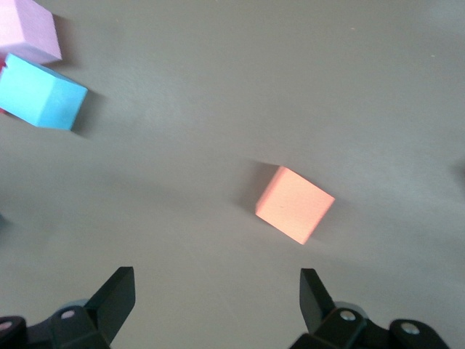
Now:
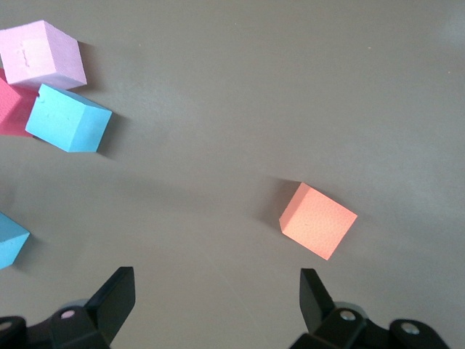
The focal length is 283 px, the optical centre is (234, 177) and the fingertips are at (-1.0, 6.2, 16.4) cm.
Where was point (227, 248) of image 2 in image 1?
[204, 233]
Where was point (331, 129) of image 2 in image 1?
[312, 111]
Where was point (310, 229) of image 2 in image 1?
[285, 211]
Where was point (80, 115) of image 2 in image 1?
[50, 88]
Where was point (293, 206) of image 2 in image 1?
[271, 190]
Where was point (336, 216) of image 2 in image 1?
[313, 199]
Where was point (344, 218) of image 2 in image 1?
[321, 201]
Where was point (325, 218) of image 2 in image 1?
[302, 201]
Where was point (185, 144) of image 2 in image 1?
[162, 124]
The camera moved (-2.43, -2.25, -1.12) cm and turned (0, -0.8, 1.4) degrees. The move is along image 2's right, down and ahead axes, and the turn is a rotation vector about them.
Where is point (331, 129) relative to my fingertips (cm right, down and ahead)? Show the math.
Same point in image 1: (312, 111)
Lens distortion: small
Corrected for the turn = (312, 111) rotated by (0, 0.8, -1.4) degrees = (315, 109)
Disparity in y = 109 - 129 = -20 px
Pixels from centre = 109 - 177 = -68 px
Depth = (focal length * move down - pixels from centre * move ahead) / disparity = (283 * (-2.25) - (-68) * (-1.12)) / (-20) = (-636.75 - 76.16) / (-20) = -712.91 / (-20) = 35.6 cm
Right of the camera ~ 12.3 cm
Down from the camera ~ -6.2 cm
From the fingertips = (right, down, depth) - fingertips = (12.3, -6.2, 35.6) - (-1.0, 6.2, 16.4) = (13.3, -12.4, 19.2) cm
Would the fingertips close on that exact spot? no
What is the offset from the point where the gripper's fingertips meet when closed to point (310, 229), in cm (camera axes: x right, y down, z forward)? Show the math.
Same point in image 1: (285, 211)
Lens distortion: small
Corrected for the turn = (285, 211) rotated by (0, 0.8, -1.4) degrees = (290, 210)
Disparity in x = 290 - 310 = -20 px
Pixels from centre = 290 - 234 = 56 px
Depth = (focal length * move right - pixels from centre * move ahead) / disparity = (283 * (-2.43) - 56 * (-1.12)) / (-20) = (-687.69 - (-62.72)) / (-20) = -624.97 / (-20) = 31.2 cm
Right of the camera = (x - centre x) * depth / focal length = (310 - 234) * 31.2 / 283 = 8.4 cm
Down from the camera = (y - centre y) * depth / focal length = (229 - 177) * 31.2 / 283 = 5.7 cm
From the fingertips = (right, down, depth) - fingertips = (8.4, 5.7, 31.2) - (-1.0, 6.2, 16.4) = (9.4, -0.5, 14.8) cm
Would the fingertips close on that exact spot? no
